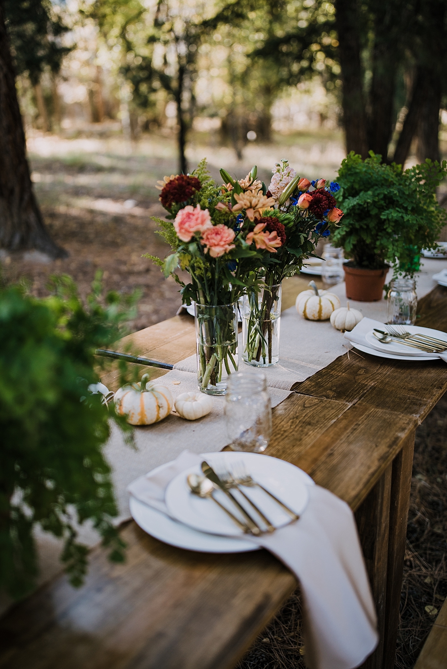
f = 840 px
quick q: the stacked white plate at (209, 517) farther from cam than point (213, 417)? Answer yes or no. no
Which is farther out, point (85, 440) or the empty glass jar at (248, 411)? I'd go with the empty glass jar at (248, 411).
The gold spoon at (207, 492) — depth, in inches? 49.5 inches, roughly.
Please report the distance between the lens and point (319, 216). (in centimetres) Its depth is about 171.9 centimetres.
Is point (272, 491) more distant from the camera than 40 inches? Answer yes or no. yes
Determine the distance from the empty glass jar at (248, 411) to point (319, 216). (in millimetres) Around 516 millimetres, point to point.
